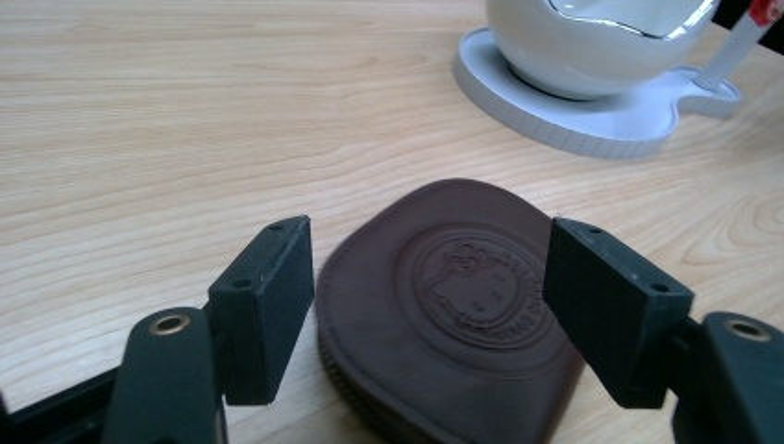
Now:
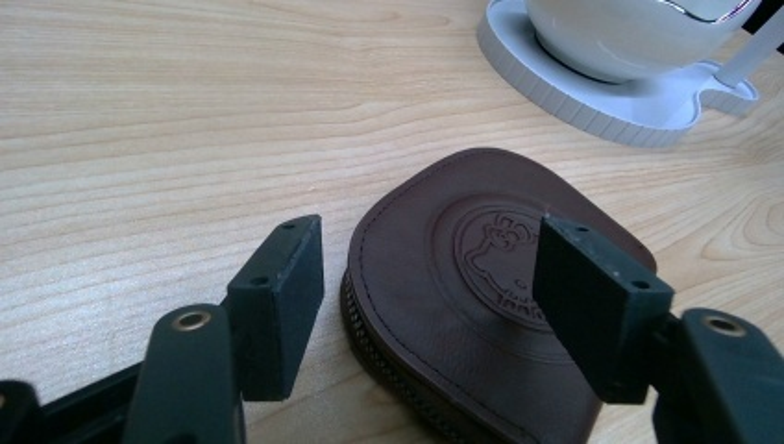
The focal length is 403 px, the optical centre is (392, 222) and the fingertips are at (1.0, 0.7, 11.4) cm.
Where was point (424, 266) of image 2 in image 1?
[385, 297]
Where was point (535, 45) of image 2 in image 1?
[508, 73]
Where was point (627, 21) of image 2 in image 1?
[587, 44]
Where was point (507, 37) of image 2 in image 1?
[478, 68]
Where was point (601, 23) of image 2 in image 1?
[564, 47]
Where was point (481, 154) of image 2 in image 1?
[446, 185]
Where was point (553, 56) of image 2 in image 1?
[526, 81]
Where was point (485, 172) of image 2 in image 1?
[449, 203]
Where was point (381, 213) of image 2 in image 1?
[347, 251]
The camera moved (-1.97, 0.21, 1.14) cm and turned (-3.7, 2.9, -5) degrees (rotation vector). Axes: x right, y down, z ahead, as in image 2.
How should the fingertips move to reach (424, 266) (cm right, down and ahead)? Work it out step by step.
Match in image 1: (385, 297)
Lens distortion: small
Corrected for the turn = (385, 297) rotated by (3.7, -2.9, 5) degrees = (359, 269)
Disparity in x = 359 - 424 = -65 px
Pixels from centre = 359 - 392 = -33 px
Depth = (focal length * move right - pixels from centre * move ahead) / disparity = (403 * (-1.97) - (-33) * 1.14) / (-65) = (-793.91 - (-37.62)) / (-65) = -756.29 / (-65) = 11.6 cm
Right of the camera = (x - centre x) * depth / focal length = (424 - 392) * 11.6 / 403 = 0.9 cm
Down from the camera = (y - centre y) * depth / focal length = (266 - 222) * 11.6 / 403 = 1.3 cm
Offset = (right, down, depth) - fingertips = (0.9, 1.3, 11.6) - (1.0, 0.7, 11.4) = (-0.1, 0.6, 0.2) cm
Would closing now pinch that exact spot? yes
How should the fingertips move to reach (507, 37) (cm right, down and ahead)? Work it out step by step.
Match in image 1: (478, 68)
Lens distortion: small
Corrected for the turn = (478, 68) rotated by (3.7, -2.9, 5) degrees = (473, 47)
Disparity in x = 473 - 507 = -34 px
Pixels from centre = 473 - 392 = 81 px
Depth = (focal length * move right - pixels from centre * move ahead) / disparity = (403 * (-1.97) - 81 * 1.14) / (-34) = (-793.91 - 92.34) / (-34) = -886.25 / (-34) = 26.1 cm
Right of the camera = (x - centre x) * depth / focal length = (507 - 392) * 26.1 / 403 = 7.4 cm
Down from the camera = (y - centre y) * depth / focal length = (37 - 222) * 26.1 / 403 = -12.0 cm
Offset = (right, down, depth) - fingertips = (7.4, -12.0, 26.1) - (1.0, 0.7, 11.4) = (6.4, -12.7, 14.7) cm
Would closing now pinch that exact spot? no
